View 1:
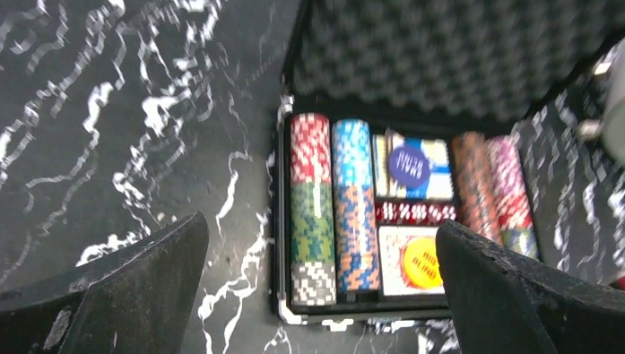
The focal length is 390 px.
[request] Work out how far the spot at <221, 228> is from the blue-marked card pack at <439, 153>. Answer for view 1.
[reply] About 24.8 cm.
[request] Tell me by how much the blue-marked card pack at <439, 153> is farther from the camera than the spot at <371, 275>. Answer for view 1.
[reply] About 8.6 cm.
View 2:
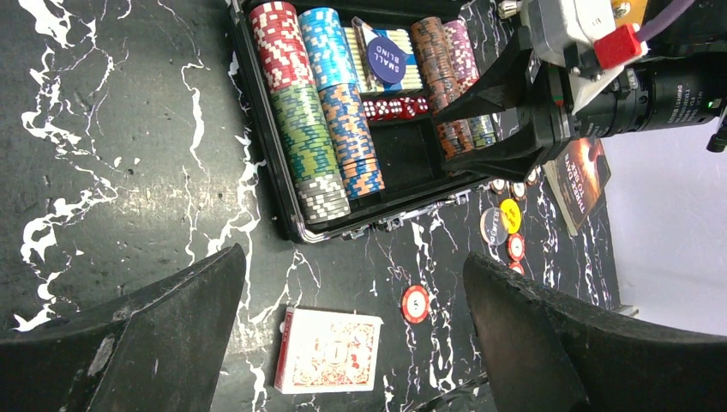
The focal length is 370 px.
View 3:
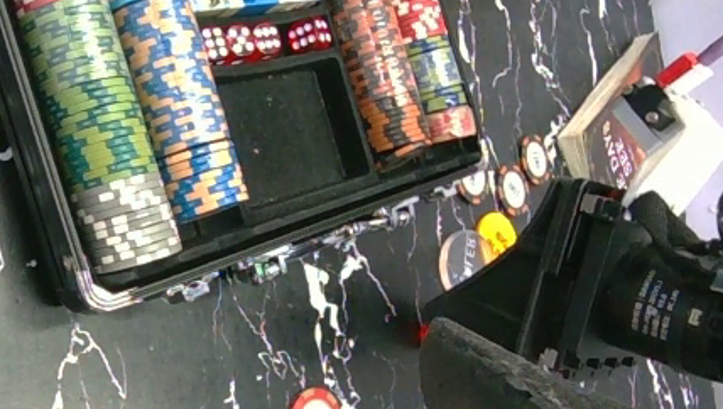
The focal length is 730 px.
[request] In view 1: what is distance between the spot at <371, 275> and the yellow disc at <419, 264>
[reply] About 5.8 cm.
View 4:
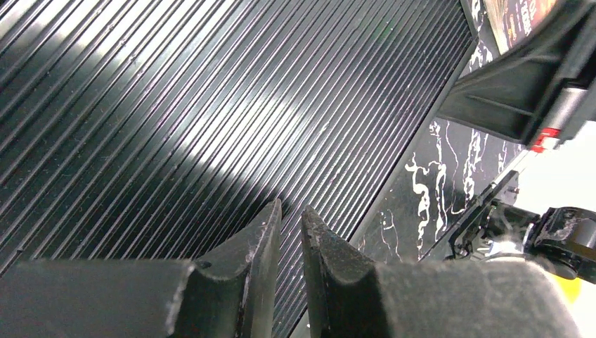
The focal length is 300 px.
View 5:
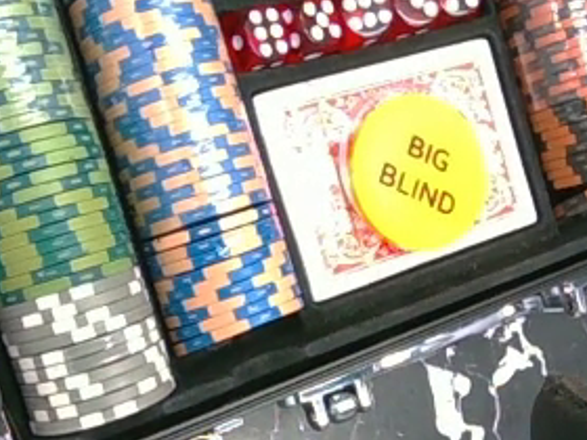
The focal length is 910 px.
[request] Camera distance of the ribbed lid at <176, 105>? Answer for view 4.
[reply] About 11.5 cm.
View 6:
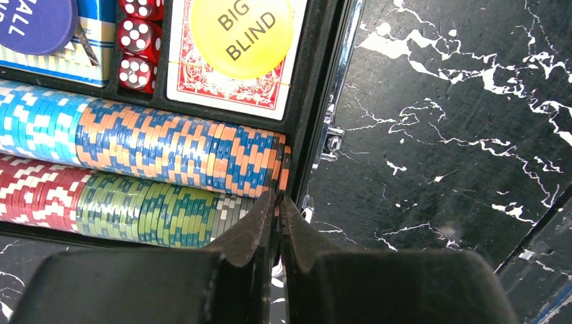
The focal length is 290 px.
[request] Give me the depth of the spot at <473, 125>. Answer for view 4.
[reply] About 25.4 cm.
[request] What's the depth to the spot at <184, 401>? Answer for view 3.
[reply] About 34.1 cm.
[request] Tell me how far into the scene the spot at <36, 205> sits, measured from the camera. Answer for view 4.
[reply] About 10.0 cm.
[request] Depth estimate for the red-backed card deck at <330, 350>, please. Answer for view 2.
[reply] About 31.6 cm.
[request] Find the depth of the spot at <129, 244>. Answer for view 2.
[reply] About 25.4 cm.
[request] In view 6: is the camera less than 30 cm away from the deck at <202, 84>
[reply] Yes.
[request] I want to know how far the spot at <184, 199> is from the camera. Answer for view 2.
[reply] About 27.8 cm.
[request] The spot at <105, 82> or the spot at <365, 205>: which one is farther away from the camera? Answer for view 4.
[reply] The spot at <365, 205>.
